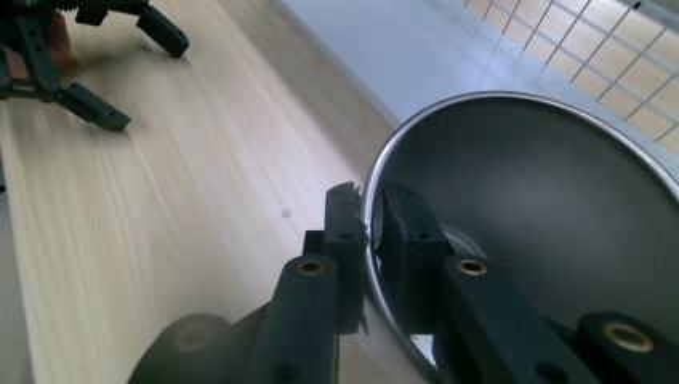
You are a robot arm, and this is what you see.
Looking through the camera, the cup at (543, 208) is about 15.5 centimeters away.
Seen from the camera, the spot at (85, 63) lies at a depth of 29.7 centimeters.
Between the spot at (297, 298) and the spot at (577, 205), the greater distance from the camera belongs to the spot at (577, 205).
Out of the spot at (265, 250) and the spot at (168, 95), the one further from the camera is the spot at (168, 95).
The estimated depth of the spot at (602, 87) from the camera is 29.9 centimeters.
